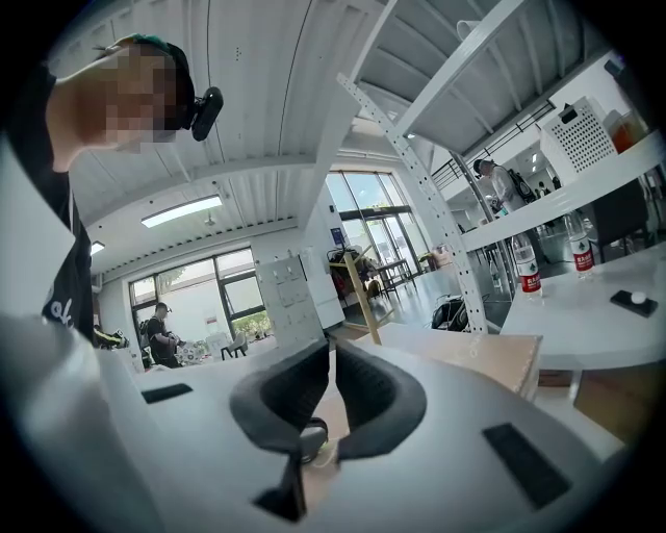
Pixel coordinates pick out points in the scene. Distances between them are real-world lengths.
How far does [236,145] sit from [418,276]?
549.1cm

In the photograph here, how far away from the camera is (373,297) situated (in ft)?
12.427

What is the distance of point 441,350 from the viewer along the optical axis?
1.129 ft

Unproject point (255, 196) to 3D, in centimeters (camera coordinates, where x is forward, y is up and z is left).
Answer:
(247.7, 118.4, 132.5)

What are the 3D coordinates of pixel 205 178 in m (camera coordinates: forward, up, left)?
(1.467, 1.035, 1.523)

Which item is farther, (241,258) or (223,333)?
(241,258)

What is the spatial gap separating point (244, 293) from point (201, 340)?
4.841 feet

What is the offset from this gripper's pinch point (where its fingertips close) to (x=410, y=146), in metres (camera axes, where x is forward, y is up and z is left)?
(0.303, 0.436, -0.265)

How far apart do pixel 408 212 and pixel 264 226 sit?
527.5 cm

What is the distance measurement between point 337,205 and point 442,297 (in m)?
3.796

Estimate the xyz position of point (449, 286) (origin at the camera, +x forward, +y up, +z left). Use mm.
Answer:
(2389, -407, -2083)

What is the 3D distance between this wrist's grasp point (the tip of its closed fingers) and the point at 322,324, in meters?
3.039

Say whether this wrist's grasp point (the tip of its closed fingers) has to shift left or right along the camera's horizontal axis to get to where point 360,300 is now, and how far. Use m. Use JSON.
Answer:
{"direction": "right", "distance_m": 0.089}

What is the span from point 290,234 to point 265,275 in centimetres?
125.4

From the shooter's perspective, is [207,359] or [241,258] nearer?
[207,359]

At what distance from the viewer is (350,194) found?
4.989m

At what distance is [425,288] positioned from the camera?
3.015 m

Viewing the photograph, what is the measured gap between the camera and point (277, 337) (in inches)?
104.16

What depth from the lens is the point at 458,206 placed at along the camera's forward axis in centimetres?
577.0

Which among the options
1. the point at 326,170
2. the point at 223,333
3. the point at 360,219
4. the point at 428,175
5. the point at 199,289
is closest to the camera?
the point at 428,175

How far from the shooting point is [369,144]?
487.3 cm

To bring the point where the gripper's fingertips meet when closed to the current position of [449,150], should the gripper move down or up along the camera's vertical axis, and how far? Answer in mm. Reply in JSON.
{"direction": "up", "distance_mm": 617}

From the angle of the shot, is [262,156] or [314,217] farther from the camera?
[314,217]

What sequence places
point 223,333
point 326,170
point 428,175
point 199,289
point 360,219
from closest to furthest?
1. point 428,175
2. point 326,170
3. point 223,333
4. point 199,289
5. point 360,219

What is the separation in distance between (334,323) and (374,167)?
5.756 meters

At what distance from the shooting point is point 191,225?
2373mm

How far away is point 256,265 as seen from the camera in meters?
2.890
